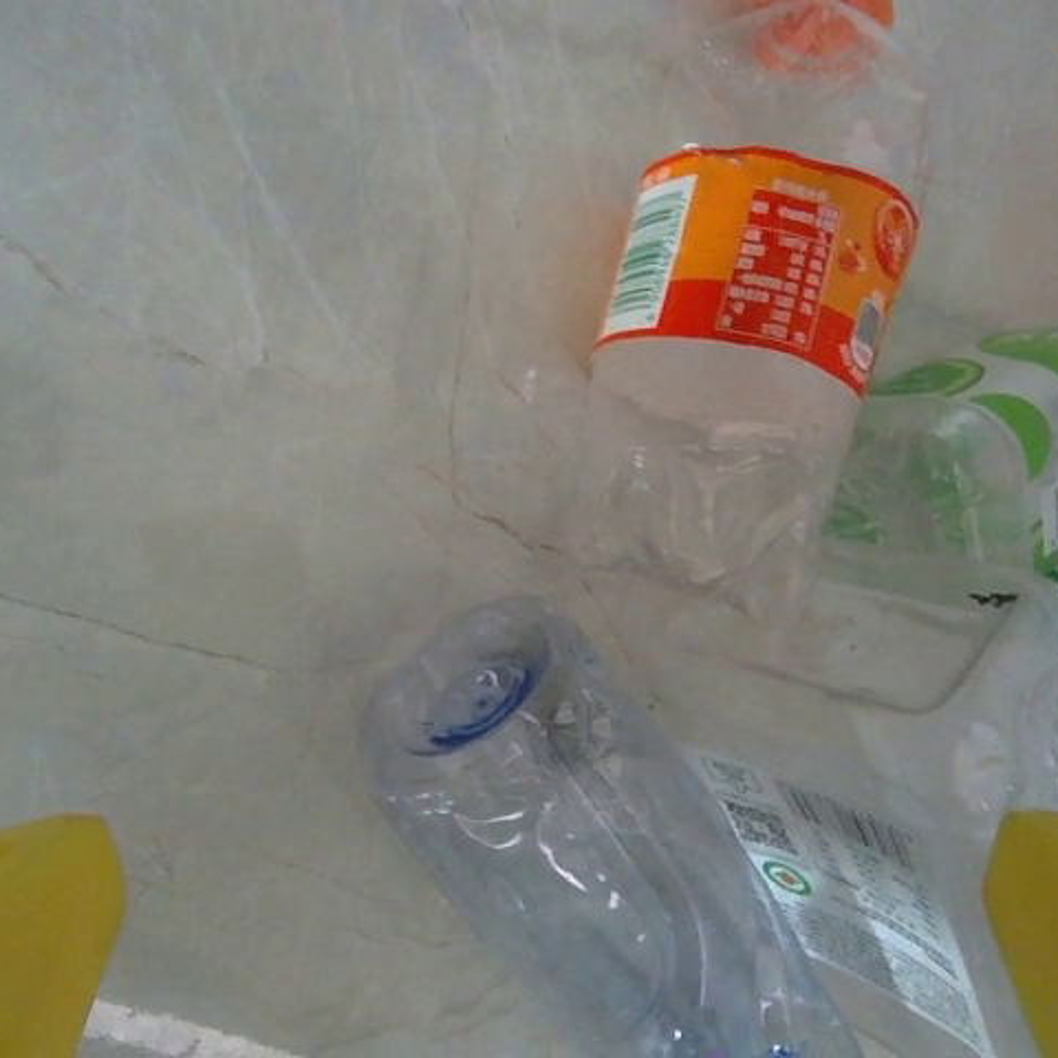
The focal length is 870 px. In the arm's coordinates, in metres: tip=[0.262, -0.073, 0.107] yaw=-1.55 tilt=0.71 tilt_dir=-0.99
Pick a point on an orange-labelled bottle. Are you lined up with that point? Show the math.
Orange-labelled bottle: at (757, 265)
Going straight down, the gripper lands at: (274, 680)
Error right in the picture ≈ 0.075 m
Error up in the picture ≈ 0.076 m
Picture right, in the arm's axes = (cos(yaw), sin(yaw)) = (cos(-1.55), sin(-1.55)) = (0.021, -1.000)
Picture up, in the arm's axes = (-sin(yaw), cos(yaw)) = (1.000, 0.021)
Move = error right × picture right + error up × picture up = 0.075 × (0.021, -1.000) + 0.076 × (1.000, 0.021) = (0.078, -0.073) m
New position = tip + move = (0.262, -0.073) + (0.078, -0.073) = (0.340, -0.146) m
Distance to move = √(0.078² + (-0.073)²) = 0.107 m
Lined up (within 0.02 m)? 0.107 ≥ 0.02, so no
